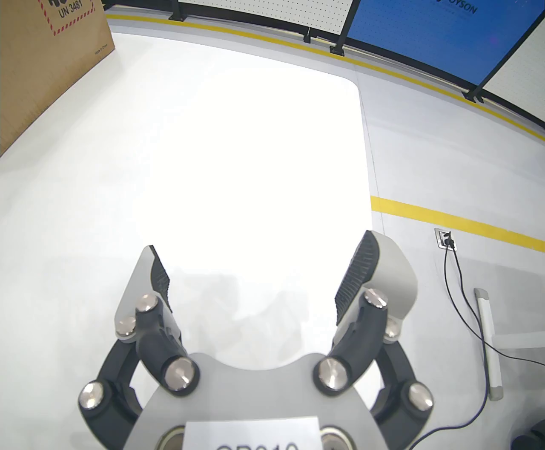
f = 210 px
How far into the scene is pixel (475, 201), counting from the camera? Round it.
1.18 m
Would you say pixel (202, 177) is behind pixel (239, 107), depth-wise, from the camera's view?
nope
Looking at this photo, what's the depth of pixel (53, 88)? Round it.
0.26 m
